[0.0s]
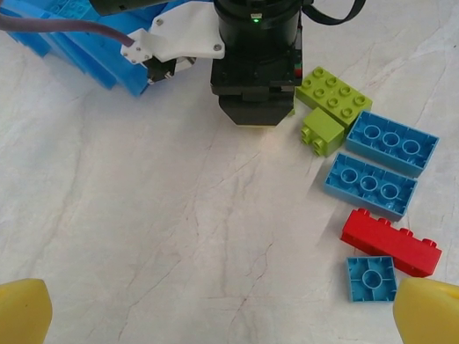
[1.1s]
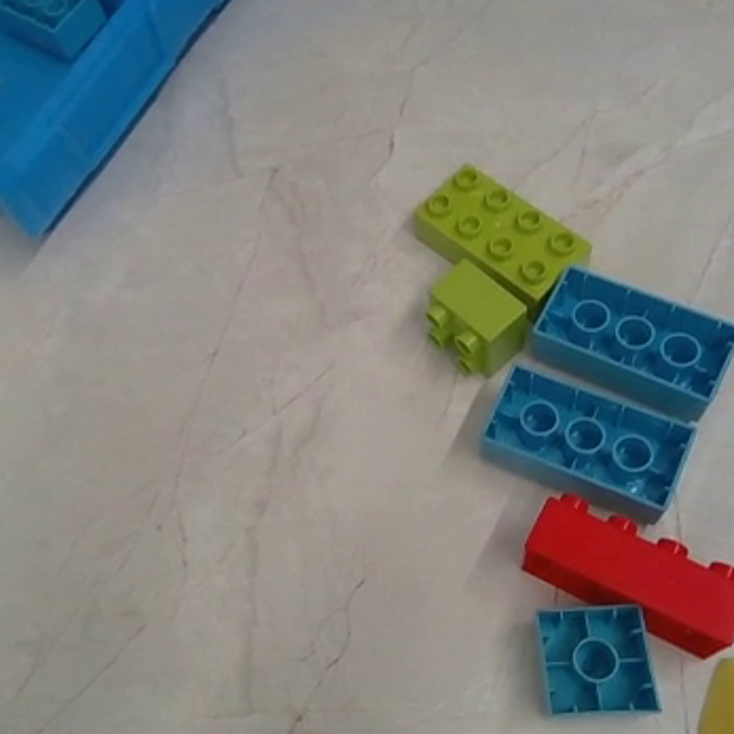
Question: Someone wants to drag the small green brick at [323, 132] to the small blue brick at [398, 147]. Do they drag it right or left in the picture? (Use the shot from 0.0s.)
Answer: Right

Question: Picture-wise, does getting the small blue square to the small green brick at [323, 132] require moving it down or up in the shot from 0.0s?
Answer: Up

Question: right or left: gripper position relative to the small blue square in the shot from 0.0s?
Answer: Left

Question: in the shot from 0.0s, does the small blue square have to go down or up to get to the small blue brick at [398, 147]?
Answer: Up

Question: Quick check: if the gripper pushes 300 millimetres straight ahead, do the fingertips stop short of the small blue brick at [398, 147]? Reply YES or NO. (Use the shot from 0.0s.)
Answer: NO

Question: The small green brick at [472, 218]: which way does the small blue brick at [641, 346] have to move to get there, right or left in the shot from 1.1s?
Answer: Left

